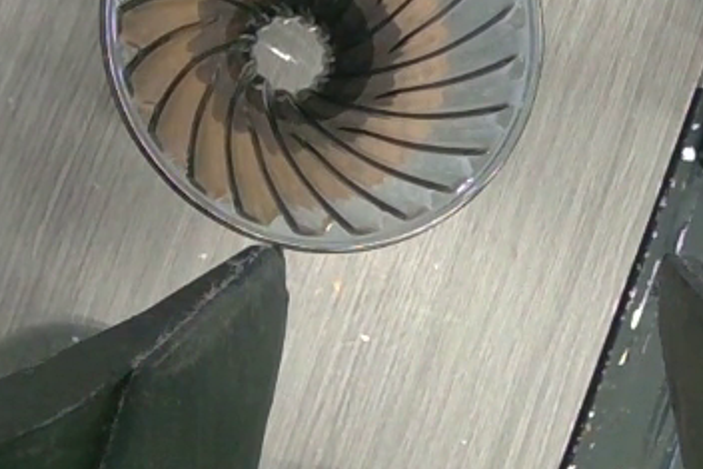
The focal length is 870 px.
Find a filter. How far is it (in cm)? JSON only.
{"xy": [322, 22], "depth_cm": 27.8}
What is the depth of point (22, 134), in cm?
36.6
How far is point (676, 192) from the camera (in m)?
0.486
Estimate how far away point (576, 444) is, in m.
0.468
